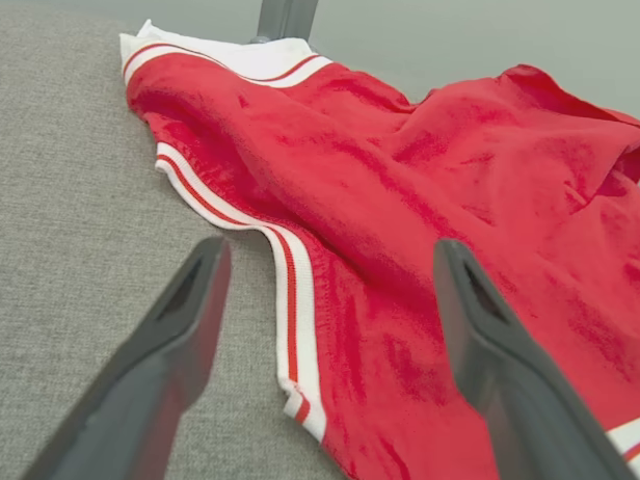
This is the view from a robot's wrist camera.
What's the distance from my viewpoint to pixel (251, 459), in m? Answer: Depth: 0.171 meters.
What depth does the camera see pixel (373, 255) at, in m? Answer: It's about 0.210 meters away.
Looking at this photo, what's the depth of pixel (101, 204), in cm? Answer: 22.7 centimeters from the camera.
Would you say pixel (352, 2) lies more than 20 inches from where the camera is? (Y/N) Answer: Y
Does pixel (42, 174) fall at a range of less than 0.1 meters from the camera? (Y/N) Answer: N
